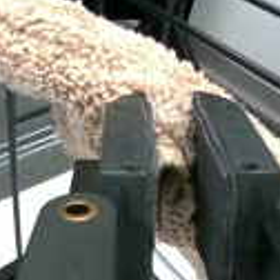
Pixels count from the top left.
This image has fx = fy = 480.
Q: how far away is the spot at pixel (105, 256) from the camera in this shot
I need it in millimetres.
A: Maybe 57 mm.
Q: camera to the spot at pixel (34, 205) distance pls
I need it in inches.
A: About 18.1 in from the camera.
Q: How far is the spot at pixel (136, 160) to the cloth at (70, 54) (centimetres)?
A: The distance is about 4.6 cm.
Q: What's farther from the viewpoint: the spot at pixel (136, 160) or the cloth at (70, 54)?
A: The cloth at (70, 54) is more distant.
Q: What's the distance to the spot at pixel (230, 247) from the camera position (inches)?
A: Estimated at 3.0 in.
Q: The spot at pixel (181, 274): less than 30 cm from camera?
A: no
